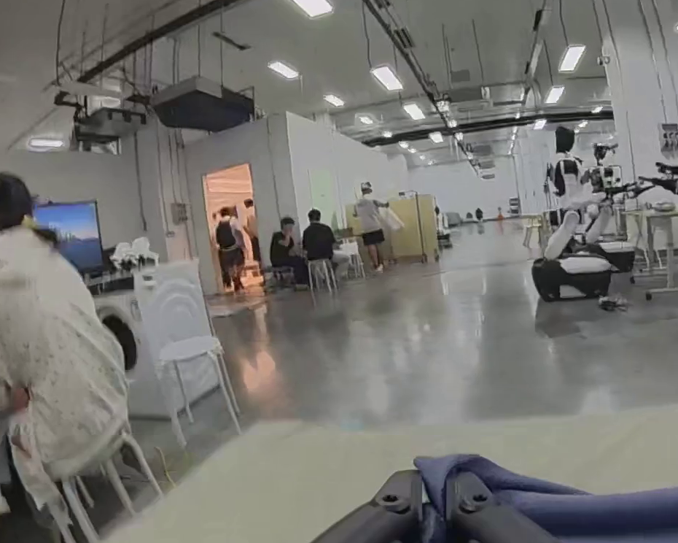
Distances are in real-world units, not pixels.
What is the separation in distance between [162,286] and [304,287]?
15.117 ft

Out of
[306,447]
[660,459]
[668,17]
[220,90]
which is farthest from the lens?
[220,90]

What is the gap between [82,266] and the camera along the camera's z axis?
459.0 cm

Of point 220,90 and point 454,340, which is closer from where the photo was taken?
point 454,340

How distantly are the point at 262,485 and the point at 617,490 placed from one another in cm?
56.3

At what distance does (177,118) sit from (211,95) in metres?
0.873

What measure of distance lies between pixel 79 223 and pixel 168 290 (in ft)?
10.843

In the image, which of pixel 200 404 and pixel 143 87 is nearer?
pixel 200 404

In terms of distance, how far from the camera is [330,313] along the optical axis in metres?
4.732

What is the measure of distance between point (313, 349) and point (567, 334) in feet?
6.513

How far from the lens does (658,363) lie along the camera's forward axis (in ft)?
5.605

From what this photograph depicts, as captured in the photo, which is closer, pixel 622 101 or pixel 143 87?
pixel 622 101

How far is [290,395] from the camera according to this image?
2.466 metres

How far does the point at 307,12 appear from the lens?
4265 millimetres

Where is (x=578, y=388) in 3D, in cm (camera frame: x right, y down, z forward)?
(115.1, 57.5, 172.4)

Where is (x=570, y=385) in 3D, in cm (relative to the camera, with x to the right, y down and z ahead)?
(113.7, 57.3, 178.1)

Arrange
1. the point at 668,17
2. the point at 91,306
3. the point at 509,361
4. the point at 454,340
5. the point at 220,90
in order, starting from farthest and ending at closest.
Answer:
the point at 220,90 > the point at 668,17 > the point at 454,340 > the point at 509,361 > the point at 91,306

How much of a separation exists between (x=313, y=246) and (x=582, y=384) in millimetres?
4978

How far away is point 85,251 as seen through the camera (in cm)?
467.0

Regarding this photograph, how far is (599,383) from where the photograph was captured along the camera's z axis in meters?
1.715

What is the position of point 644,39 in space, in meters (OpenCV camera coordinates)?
(4.120, -3.501, 4.192)

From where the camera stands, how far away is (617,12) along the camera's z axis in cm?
432.0

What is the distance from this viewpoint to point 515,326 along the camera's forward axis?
9.663 ft
